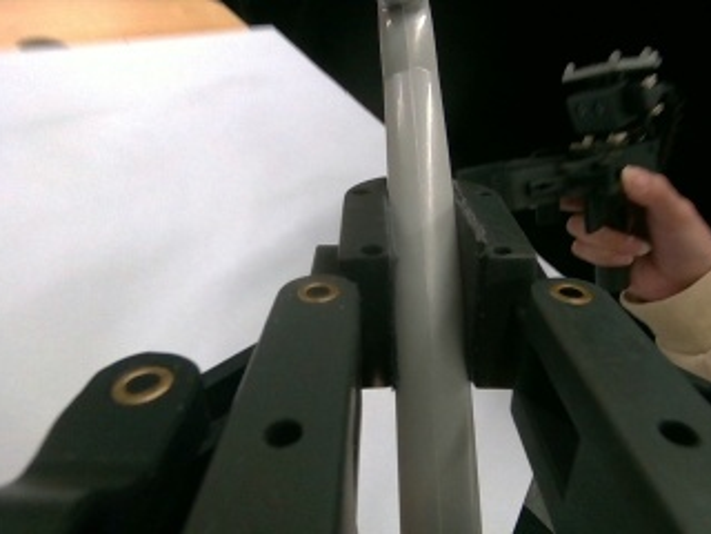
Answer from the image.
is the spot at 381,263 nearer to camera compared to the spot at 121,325 yes
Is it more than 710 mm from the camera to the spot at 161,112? no
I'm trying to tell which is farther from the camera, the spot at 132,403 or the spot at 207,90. I think the spot at 207,90.
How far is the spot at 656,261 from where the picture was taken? It's 344 mm away.
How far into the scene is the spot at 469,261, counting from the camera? Around 93 mm.
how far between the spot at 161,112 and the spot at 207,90 Close to 76 mm.
